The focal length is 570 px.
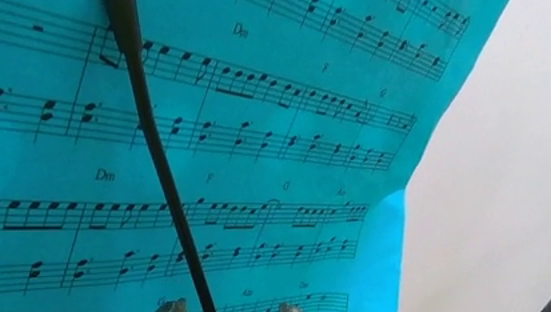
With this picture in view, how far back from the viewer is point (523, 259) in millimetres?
568

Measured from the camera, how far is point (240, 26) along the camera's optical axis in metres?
0.131

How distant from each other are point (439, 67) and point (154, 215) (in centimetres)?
10.5

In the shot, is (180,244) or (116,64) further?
(180,244)

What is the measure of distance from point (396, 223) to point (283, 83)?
0.091 m

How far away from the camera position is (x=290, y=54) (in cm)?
14.4

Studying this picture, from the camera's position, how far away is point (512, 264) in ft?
1.878

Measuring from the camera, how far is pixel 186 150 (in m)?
0.137

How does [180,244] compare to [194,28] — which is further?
[180,244]

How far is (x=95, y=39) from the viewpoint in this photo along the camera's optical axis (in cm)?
11.1

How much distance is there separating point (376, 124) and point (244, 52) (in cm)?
5.9

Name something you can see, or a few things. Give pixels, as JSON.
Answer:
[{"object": "black page-holder wire", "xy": [170, 203]}]

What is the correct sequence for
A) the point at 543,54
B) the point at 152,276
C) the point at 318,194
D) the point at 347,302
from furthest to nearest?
1. the point at 543,54
2. the point at 347,302
3. the point at 318,194
4. the point at 152,276

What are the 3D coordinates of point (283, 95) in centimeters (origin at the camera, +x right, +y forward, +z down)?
(0.2, 14.9, -1.5)

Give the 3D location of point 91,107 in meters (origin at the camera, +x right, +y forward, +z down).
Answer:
(-0.037, 0.116, -0.010)

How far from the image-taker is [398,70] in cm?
17.3

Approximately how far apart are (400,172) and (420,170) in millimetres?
420

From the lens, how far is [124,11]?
0.353ft
